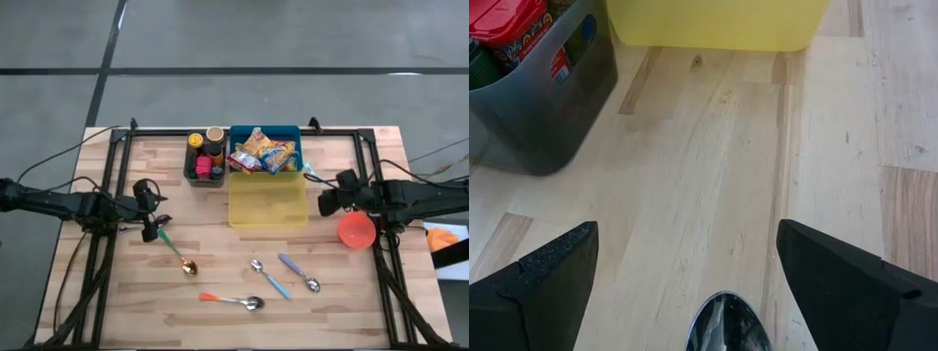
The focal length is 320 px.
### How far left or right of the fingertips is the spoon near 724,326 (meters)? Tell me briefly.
Around 0.017m to the right.

